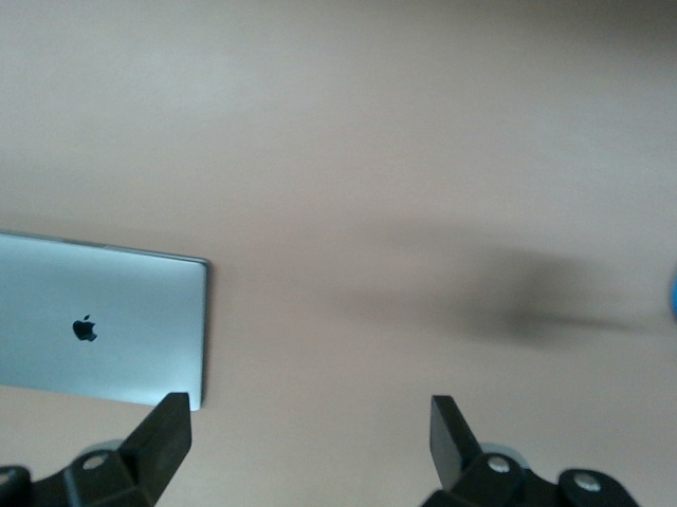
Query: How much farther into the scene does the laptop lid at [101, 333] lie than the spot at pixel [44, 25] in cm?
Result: Approximately 7.7 centimetres.
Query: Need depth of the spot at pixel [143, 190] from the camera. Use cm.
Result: Its depth is about 47.7 centimetres.
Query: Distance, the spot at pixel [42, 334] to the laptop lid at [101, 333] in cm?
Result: Around 7.6 centimetres, point to point.
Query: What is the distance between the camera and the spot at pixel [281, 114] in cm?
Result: 45.3 centimetres or so.
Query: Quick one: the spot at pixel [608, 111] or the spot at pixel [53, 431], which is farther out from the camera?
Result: The spot at pixel [53, 431] lies farther out.
